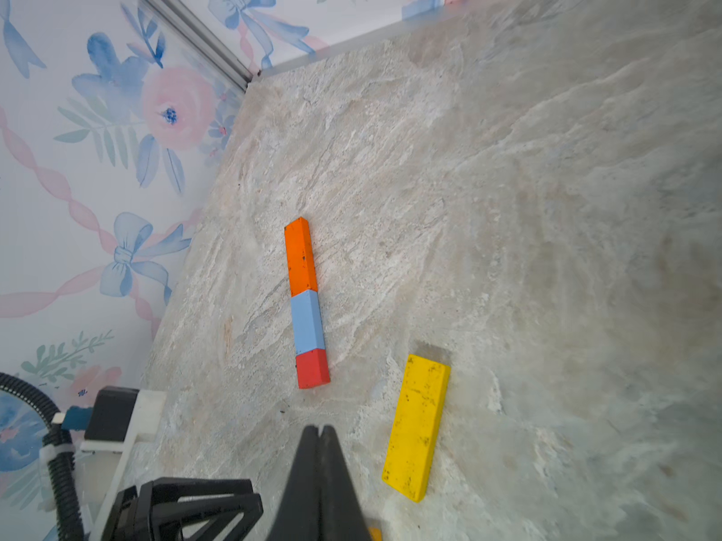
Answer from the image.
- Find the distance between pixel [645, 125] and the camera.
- 22.6 centimeters
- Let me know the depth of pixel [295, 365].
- 31.9 centimeters
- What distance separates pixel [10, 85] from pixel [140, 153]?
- 16.6 centimeters
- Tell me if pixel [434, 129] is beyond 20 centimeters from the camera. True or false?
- True
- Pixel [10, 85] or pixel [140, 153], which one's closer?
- Pixel [10, 85]
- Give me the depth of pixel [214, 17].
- 48.1 centimeters
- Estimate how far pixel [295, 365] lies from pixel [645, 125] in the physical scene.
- 32.9 centimeters
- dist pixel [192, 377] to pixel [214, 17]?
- 54.6 centimeters
